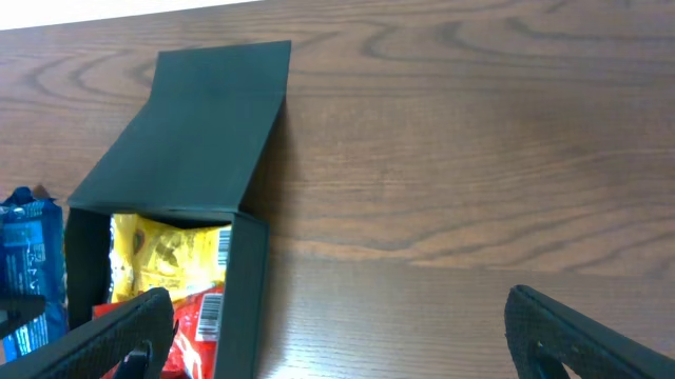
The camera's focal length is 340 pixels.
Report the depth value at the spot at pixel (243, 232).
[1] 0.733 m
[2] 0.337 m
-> [2]
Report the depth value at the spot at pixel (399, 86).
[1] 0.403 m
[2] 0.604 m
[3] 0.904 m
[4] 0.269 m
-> [1]
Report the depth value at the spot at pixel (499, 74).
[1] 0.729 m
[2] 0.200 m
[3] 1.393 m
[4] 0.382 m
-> [4]
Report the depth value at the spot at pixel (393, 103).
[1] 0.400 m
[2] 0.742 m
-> [1]
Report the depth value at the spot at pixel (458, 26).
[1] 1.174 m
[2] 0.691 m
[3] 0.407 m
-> [3]
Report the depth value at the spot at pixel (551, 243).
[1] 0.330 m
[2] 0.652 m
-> [1]
